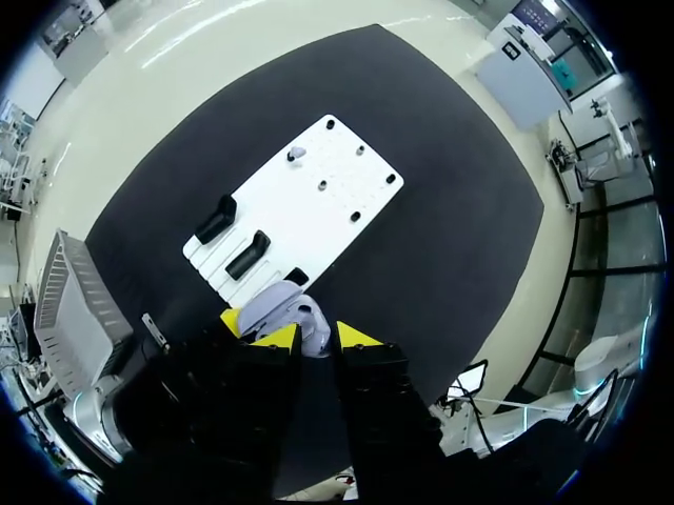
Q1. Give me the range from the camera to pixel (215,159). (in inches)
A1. 11.1 in from the camera.

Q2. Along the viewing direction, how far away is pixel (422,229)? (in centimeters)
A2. Looks like 30.9 cm.

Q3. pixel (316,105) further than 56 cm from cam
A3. no

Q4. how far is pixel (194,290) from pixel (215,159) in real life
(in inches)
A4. Estimated: 7.5 in.

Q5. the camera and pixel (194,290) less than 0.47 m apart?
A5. yes

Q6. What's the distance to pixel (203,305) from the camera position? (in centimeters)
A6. About 26.1 cm.

